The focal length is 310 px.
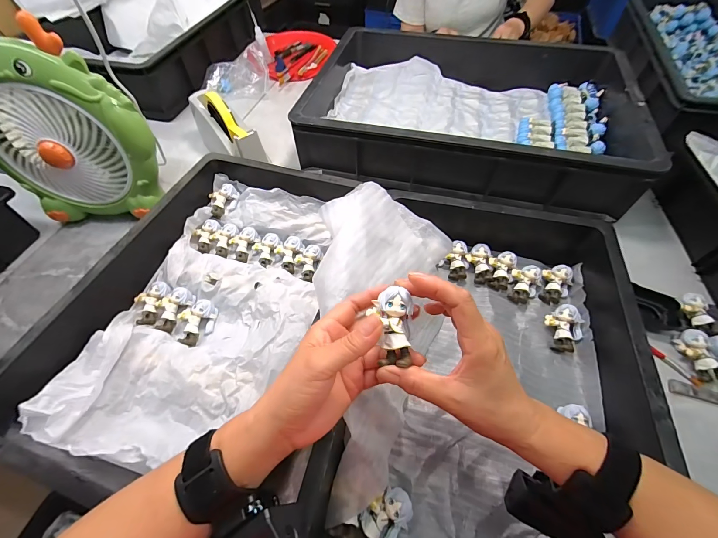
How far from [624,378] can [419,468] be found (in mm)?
246

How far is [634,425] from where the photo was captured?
12.66 inches

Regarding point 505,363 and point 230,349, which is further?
point 230,349

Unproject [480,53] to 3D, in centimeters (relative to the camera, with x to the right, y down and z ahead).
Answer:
(27.3, -48.5, 70.7)

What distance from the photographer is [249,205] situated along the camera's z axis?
0.50 meters

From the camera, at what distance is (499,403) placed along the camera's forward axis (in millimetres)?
228

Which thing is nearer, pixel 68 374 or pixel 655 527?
pixel 655 527

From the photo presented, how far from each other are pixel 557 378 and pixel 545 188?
11.63 inches

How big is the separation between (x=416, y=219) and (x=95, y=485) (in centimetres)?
41.9

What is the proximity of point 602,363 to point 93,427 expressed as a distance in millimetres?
574

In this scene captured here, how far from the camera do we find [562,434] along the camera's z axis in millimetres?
231

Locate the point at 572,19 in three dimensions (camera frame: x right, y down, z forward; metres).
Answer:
(1.091, -1.272, 1.602)

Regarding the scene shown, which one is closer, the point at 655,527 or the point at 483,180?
the point at 655,527

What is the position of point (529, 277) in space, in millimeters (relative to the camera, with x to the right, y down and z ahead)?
(242, 12, 446)

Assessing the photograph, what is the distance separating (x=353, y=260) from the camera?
330 mm

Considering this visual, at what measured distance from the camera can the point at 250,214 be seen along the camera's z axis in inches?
19.67

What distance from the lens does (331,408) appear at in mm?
247

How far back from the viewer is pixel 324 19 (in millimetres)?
1911

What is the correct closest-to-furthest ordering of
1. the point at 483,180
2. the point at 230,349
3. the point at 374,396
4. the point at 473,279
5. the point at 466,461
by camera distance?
the point at 374,396
the point at 466,461
the point at 230,349
the point at 473,279
the point at 483,180

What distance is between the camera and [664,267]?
1.547ft

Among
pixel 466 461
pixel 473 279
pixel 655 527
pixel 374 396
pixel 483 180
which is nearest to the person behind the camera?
pixel 655 527

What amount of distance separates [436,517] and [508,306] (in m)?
0.27

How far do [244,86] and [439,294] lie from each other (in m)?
0.79
